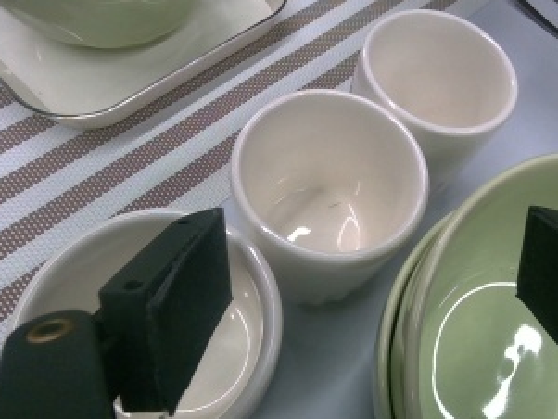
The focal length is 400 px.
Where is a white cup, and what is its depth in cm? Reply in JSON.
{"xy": [434, 71], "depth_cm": 18.7}
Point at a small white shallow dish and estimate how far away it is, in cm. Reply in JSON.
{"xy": [221, 395], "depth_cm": 15.3}
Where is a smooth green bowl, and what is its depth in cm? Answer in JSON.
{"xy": [492, 377], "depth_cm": 15.8}
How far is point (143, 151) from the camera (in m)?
0.192
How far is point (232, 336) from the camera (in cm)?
16.1
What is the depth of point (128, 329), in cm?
6.5
